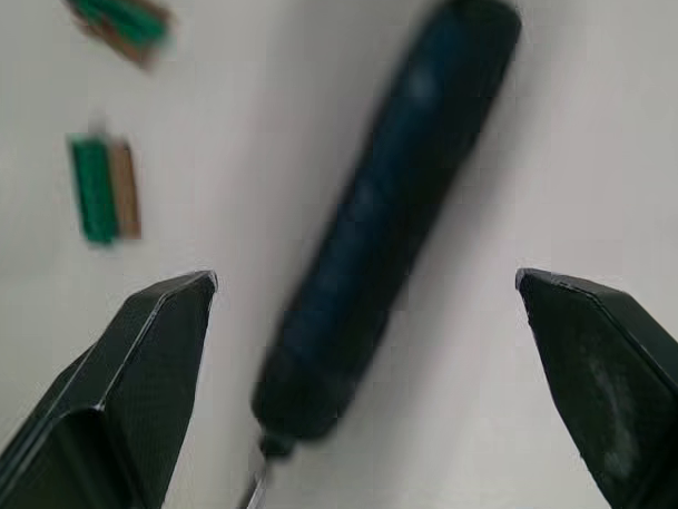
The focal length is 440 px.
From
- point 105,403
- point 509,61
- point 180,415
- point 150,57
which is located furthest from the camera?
point 150,57

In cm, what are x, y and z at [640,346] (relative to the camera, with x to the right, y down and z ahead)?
(4.5, 1.4, 6.4)

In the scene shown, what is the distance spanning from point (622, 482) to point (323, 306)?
4.32 inches

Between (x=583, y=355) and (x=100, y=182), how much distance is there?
21.8 centimetres

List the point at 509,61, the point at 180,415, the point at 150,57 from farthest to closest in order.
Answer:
the point at 150,57 > the point at 509,61 > the point at 180,415

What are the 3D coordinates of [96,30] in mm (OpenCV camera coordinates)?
(-117, -108, 208)

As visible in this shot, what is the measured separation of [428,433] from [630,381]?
12.5 centimetres

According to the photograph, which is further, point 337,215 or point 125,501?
point 337,215

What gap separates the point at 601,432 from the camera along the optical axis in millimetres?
72

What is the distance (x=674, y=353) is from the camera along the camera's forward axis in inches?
2.48

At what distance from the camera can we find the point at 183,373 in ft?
0.27

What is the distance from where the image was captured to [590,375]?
0.07 metres

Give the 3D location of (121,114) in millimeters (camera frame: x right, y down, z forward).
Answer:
(-109, -71, 218)

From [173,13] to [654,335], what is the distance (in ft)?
0.74

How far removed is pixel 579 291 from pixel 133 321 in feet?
0.25

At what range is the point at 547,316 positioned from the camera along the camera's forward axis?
9.0 cm

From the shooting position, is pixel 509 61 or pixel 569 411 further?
pixel 509 61

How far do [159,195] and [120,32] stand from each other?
79 millimetres

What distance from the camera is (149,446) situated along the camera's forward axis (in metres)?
0.07

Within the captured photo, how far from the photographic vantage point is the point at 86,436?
0.06 m

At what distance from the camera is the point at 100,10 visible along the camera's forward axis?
0.20 m

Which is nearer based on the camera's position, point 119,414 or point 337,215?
point 119,414

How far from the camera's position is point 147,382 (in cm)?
6.7
